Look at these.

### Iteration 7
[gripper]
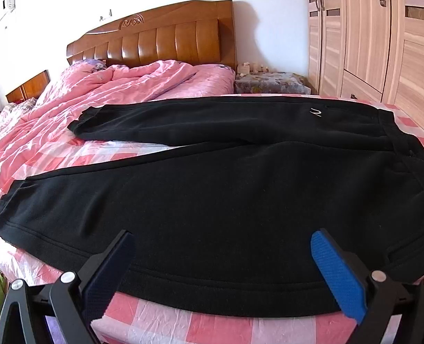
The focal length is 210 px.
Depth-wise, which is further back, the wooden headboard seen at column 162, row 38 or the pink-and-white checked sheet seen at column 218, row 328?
wooden headboard
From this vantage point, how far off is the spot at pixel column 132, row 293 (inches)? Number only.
7.3
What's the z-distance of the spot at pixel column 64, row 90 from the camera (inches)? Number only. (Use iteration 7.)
46.8

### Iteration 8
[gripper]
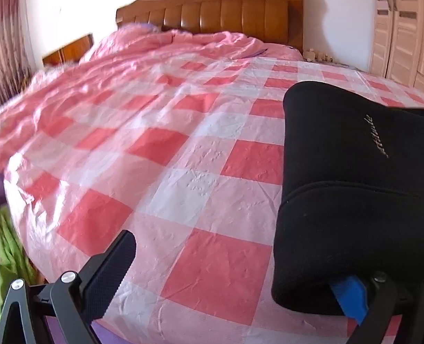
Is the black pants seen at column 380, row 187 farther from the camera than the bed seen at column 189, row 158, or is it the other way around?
bed
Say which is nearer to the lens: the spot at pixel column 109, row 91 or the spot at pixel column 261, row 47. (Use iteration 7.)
spot at pixel column 109, row 91
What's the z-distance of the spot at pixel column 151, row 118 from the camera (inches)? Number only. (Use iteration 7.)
19.4
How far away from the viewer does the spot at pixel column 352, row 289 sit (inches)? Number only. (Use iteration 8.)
2.3
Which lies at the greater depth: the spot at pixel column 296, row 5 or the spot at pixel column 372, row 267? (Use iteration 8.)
spot at pixel column 296, row 5
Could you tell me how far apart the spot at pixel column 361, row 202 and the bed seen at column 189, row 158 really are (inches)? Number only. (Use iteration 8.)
6.1
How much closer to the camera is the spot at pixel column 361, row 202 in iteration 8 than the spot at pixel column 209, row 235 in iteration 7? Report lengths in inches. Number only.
5.6
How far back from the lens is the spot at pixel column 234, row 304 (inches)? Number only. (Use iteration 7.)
6.6
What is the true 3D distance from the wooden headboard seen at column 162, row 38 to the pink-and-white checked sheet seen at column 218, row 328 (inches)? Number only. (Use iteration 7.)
72.5
